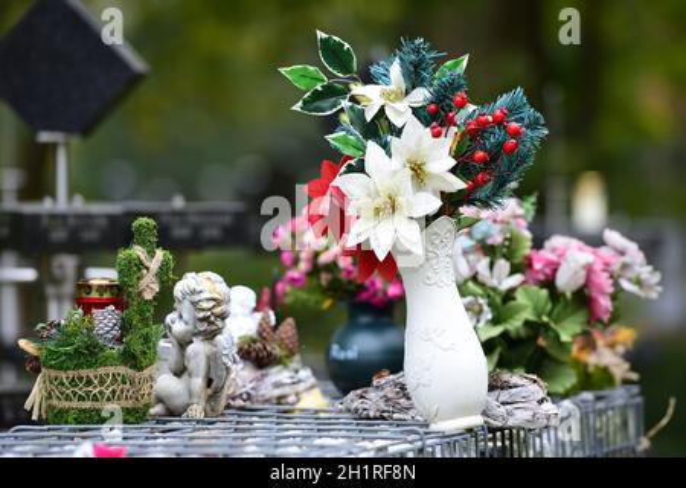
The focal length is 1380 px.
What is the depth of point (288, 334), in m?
4.844
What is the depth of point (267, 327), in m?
4.805
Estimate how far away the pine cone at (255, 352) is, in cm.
473.4
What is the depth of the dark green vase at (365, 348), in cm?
489.5
